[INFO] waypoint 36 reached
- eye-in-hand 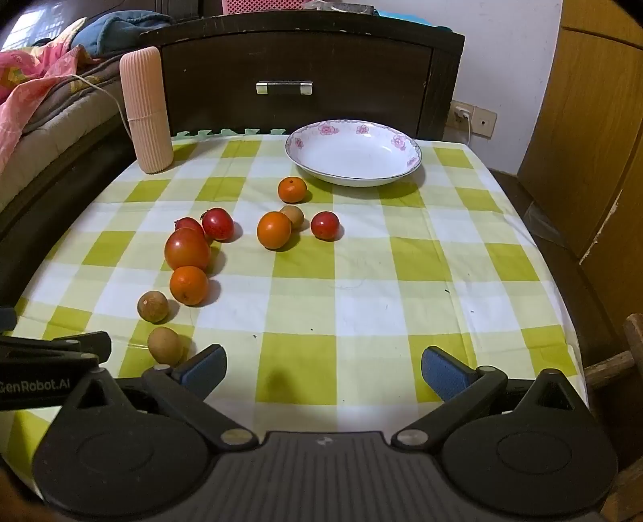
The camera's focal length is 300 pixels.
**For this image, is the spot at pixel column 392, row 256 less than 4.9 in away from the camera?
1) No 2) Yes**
1) No

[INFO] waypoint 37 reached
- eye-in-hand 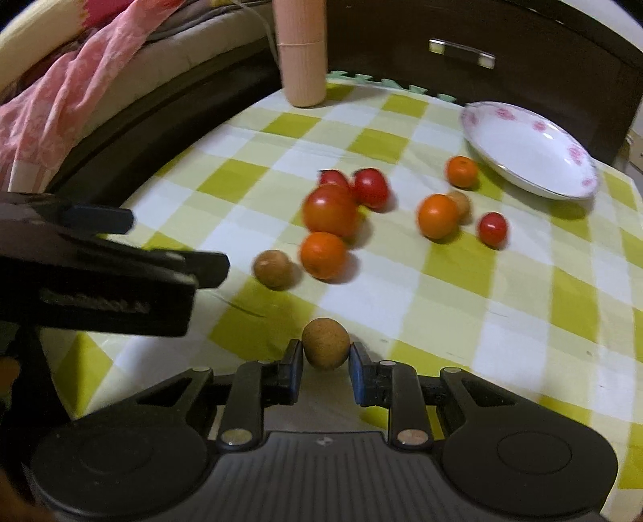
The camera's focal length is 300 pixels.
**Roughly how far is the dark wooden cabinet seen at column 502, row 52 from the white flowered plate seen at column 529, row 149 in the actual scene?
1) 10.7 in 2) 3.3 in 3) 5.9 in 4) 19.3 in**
3) 5.9 in

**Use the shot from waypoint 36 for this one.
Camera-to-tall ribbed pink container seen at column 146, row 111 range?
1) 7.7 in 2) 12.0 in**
2) 12.0 in

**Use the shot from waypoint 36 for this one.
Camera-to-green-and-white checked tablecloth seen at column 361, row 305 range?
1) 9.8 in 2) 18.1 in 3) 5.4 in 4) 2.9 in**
1) 9.8 in

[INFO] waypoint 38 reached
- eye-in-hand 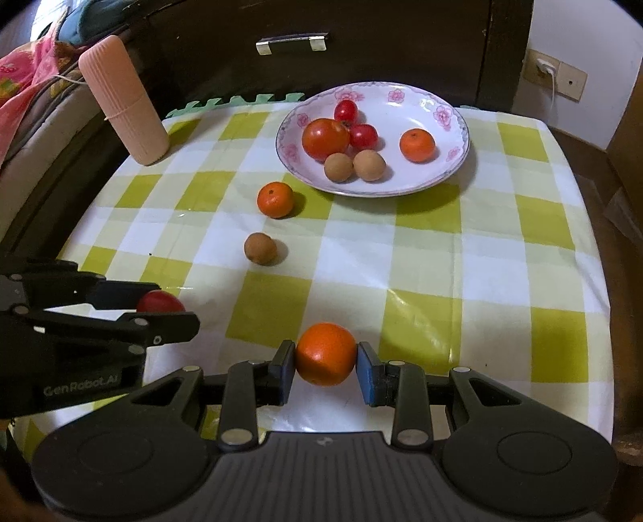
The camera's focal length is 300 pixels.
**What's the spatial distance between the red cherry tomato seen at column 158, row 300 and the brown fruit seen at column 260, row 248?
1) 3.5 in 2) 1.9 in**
1) 3.5 in

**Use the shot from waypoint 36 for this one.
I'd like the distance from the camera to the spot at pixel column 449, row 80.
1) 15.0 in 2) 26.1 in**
1) 15.0 in

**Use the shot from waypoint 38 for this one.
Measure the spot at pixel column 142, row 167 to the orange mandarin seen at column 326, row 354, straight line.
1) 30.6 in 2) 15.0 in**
2) 15.0 in

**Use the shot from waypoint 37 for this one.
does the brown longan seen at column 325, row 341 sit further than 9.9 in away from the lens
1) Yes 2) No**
2) No

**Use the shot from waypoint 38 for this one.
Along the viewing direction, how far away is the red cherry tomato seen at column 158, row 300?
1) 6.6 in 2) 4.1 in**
1) 6.6 in

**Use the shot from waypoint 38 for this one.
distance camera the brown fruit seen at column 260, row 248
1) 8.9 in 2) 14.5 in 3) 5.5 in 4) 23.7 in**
1) 8.9 in

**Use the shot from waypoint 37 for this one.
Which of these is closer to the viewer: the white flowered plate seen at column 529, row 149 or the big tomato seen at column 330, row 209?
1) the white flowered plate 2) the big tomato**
2) the big tomato

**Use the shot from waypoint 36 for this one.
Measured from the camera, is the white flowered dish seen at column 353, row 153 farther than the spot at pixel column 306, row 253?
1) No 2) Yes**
2) Yes

